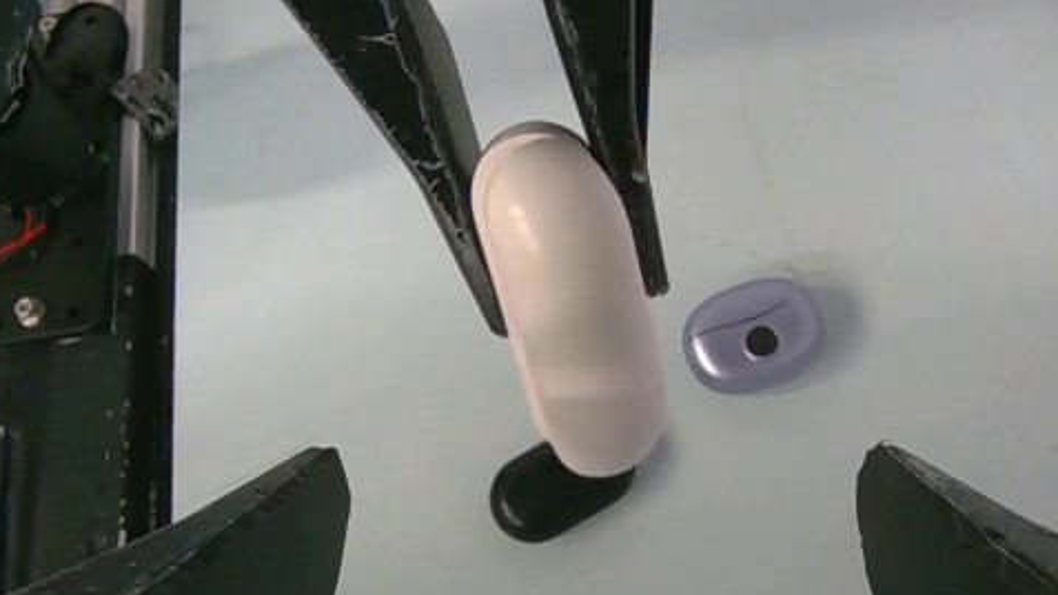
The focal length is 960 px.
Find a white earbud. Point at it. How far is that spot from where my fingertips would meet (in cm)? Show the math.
Where the fingertips would meet: pixel (601, 467), depth ≈ 14.9 cm
White earbud: pixel (546, 207), depth ≈ 15.9 cm
Ahead = object depth - fingertip depth = 15.9 - 14.9 = 1.0 cm
Right of the fingertips ≈ -0.9 cm
Down from the fingertips ≈ -4.2 cm
Total distance = sqrt(ahead^2 + right^2 + down^2) = sqrt(1.0^2 + (-0.9)^2 + (-4.2)^2) = 4.4 cm
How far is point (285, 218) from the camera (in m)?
0.49
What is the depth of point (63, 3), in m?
0.55
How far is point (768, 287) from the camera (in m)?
0.43
